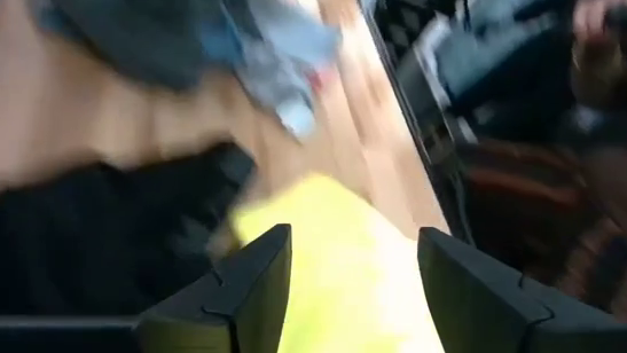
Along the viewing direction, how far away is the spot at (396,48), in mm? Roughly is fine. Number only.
858
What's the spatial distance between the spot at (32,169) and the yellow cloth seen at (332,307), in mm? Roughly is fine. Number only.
224
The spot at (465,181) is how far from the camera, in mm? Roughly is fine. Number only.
461
